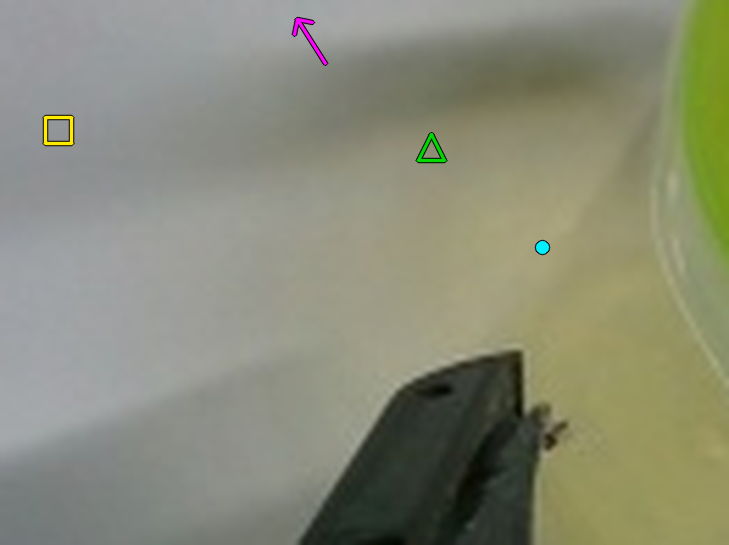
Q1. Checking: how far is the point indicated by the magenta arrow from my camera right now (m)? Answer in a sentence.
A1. Judging by eye, the point indicated by the magenta arrow is 0.184 m from the camera.

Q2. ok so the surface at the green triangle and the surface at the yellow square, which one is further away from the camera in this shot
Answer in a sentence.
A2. In this photo, of the surface at the green triangle and the surface at the yellow square, the more distant one is the surface at the green triangle.

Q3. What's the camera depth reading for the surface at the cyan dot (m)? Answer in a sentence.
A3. In this image, the depth of the surface at the cyan dot is roughly 0.185 m.

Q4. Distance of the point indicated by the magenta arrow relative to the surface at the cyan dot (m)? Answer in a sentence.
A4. The estimated distance from the point indicated by the magenta arrow to the surface at the cyan dot is 0.047 m.

